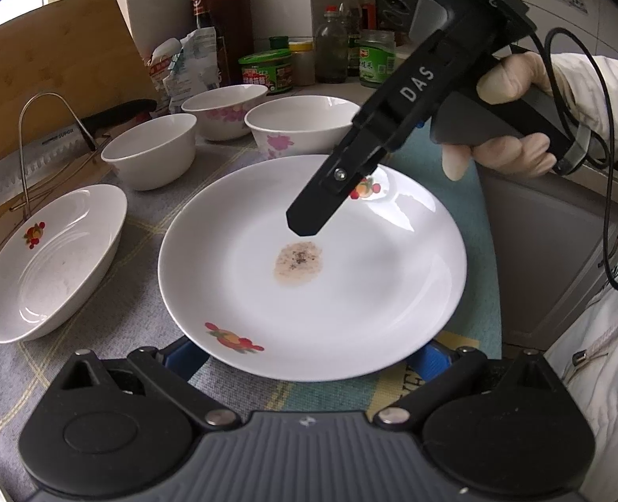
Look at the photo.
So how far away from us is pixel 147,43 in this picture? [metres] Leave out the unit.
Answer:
0.391
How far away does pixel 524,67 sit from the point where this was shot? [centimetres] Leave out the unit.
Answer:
11.2
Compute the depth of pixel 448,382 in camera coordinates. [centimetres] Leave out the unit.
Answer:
7.3
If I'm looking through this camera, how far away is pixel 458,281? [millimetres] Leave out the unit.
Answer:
139
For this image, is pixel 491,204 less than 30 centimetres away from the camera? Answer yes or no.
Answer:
no
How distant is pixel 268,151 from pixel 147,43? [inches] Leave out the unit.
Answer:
17.1
